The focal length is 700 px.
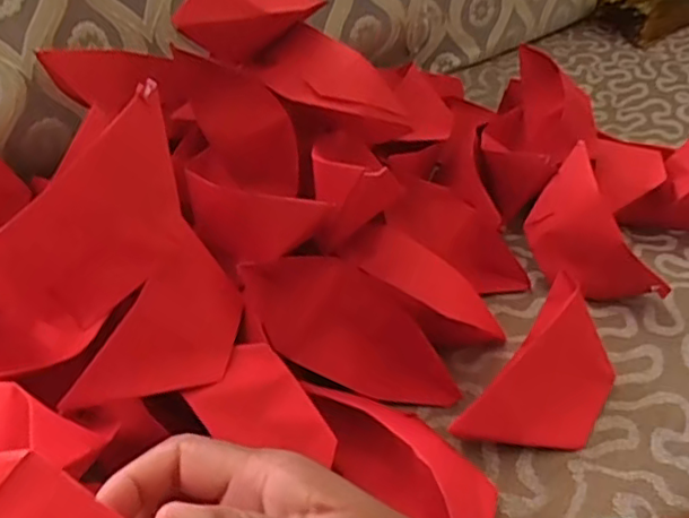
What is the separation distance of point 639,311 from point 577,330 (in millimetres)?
105

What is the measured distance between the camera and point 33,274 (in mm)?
360

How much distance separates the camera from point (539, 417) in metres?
0.44

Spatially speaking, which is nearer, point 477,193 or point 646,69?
point 477,193

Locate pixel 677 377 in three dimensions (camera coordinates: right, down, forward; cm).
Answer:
(23.9, 8.5, 50.5)

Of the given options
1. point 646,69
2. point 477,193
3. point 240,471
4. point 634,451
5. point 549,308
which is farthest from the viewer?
point 646,69

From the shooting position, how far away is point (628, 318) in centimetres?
54.5

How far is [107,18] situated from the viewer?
61.4cm

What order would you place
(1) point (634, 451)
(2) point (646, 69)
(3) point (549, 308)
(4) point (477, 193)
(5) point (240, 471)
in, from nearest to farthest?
(5) point (240, 471) → (1) point (634, 451) → (3) point (549, 308) → (4) point (477, 193) → (2) point (646, 69)

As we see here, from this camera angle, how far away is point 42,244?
35.7 cm

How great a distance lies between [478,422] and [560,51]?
26.35 inches

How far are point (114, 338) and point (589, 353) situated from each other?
0.31 metres

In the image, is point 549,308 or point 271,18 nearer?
point 271,18

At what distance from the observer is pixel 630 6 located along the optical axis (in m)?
0.94

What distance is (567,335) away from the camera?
1.554 ft

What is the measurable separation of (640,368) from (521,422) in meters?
0.13

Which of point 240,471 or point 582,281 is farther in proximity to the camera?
point 582,281

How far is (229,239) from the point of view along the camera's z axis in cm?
46.1

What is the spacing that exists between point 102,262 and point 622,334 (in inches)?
14.92

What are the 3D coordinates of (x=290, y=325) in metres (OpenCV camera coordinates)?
(-0.036, 0.045, 0.473)

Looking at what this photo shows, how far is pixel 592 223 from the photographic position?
1.754 ft

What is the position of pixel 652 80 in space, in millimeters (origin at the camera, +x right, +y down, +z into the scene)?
(384, -222, 876)

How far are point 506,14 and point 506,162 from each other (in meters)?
0.38
